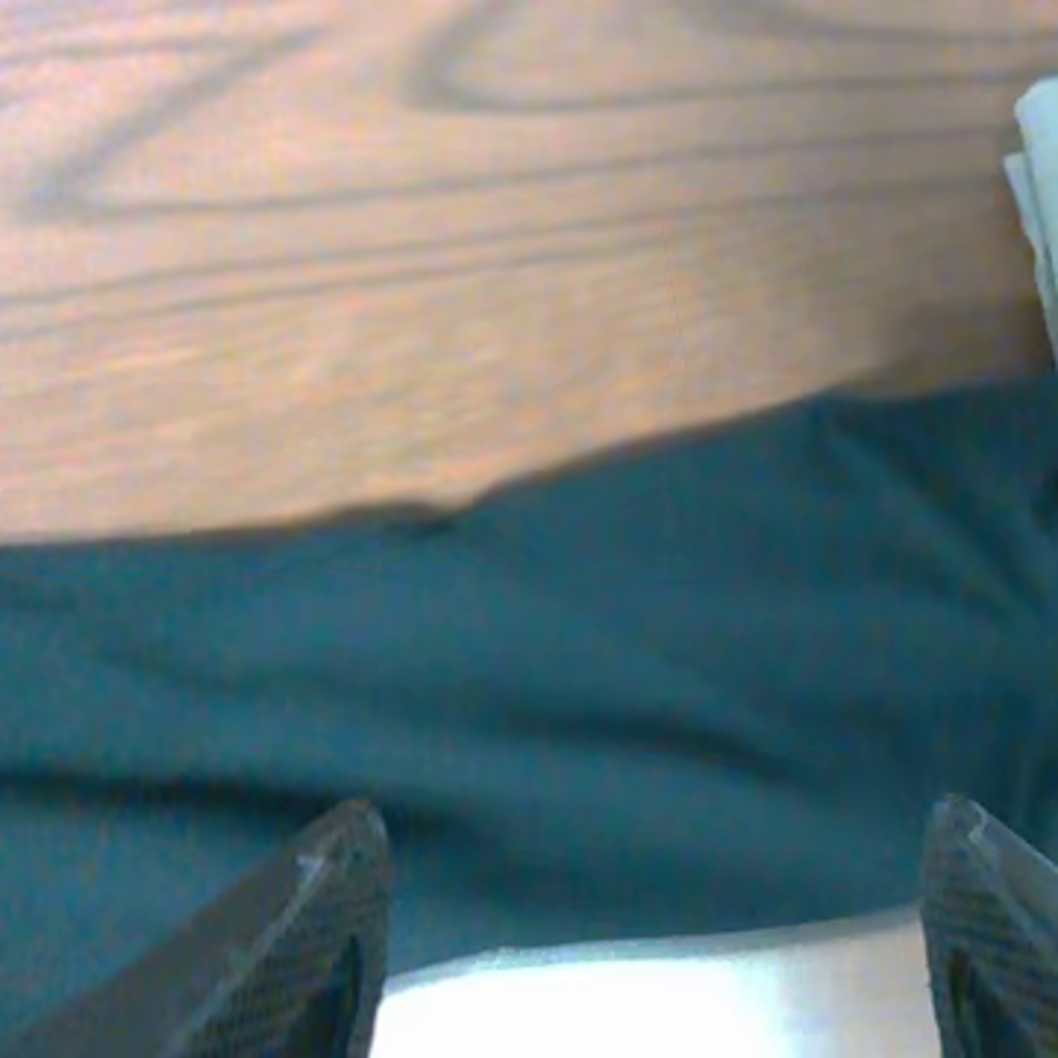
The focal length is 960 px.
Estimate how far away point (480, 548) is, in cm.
28.1
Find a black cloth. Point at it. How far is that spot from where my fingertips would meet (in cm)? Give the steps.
Where the fingertips would meet: at (650, 875), depth ≈ 9.5 cm
Black cloth: at (650, 677), depth ≈ 26.9 cm
Forward = object depth − fingertip depth = 26.9 − 9.5 = 17.4 cm
Right of the fingertips ≈ 0.0 cm
Down from the fingertips ≈ 0.8 cm
Total distance = √(forward² + right² + down²) = √(17.4² + 0.0² + 0.8²) = 17.4 cm
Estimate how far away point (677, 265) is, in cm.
28.3
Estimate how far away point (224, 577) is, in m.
0.292
